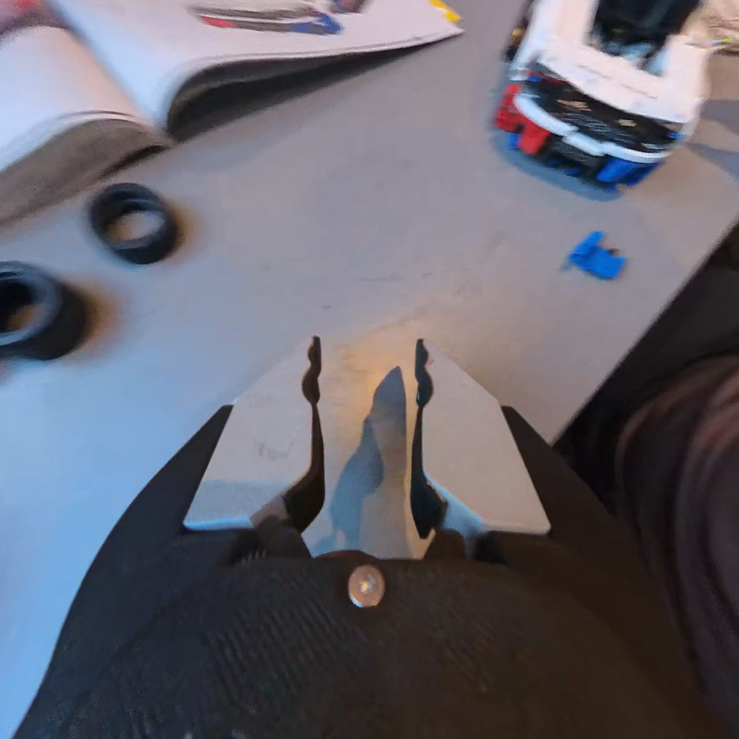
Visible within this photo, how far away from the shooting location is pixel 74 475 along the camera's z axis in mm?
144

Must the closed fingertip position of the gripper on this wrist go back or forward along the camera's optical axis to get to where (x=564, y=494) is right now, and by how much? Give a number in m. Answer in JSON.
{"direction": "back", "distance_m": 0.084}

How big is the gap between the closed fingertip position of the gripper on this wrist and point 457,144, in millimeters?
179

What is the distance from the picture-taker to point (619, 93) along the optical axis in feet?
0.632

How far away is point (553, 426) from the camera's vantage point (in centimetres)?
18.1

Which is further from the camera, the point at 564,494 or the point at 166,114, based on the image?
the point at 166,114

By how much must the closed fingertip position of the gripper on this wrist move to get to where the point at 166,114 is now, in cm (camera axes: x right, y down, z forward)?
(-11.6, -13.1, 2.5)

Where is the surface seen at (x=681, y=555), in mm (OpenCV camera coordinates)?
(219, 131, 217)

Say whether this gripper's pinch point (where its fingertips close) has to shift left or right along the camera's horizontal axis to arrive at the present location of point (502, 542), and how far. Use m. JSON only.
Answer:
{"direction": "right", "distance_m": 0.026}

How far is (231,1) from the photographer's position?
0.217 meters

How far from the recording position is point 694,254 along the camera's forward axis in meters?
0.229

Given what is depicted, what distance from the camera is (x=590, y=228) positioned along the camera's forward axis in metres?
0.223

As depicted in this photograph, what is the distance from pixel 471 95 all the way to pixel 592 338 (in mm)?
207

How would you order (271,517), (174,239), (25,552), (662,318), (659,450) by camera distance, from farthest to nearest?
1. (662,318)
2. (659,450)
3. (174,239)
4. (25,552)
5. (271,517)

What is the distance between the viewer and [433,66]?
24.3cm

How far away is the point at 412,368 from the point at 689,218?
25.6 centimetres

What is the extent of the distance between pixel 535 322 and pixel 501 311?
24mm

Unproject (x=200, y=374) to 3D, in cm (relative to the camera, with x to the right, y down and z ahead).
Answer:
(-8.9, 0.3, 16.3)

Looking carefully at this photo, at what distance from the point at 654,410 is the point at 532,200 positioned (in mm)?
215

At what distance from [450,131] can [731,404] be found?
0.293 metres

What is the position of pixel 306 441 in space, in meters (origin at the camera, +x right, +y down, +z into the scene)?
(-0.016, 0.019, 0.080)

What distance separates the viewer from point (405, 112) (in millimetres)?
227

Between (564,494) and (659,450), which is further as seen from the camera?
(659,450)

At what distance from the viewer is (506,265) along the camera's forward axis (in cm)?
20.5

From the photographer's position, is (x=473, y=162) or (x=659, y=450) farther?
(x=659, y=450)

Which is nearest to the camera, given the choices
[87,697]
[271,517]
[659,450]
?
[87,697]

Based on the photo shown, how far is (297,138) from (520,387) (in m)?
0.217
